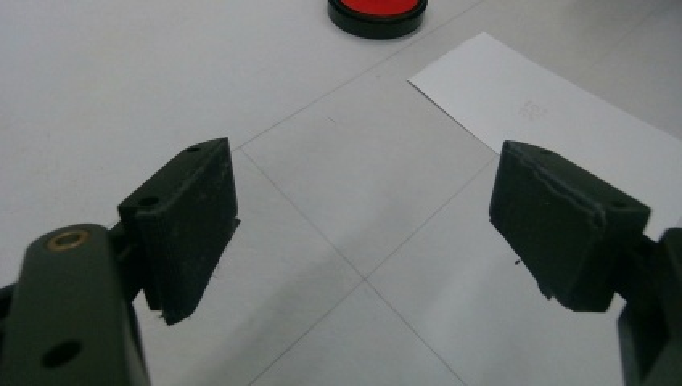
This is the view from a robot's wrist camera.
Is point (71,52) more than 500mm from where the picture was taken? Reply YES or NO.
NO.

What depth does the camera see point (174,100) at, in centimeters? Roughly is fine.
Approximately 19cm.

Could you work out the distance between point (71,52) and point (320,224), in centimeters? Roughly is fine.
Approximately 19cm.

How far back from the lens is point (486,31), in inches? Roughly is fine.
Approximately 9in.

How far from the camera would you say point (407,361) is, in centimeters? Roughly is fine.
Approximately 13cm.

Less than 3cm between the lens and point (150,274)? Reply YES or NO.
NO.

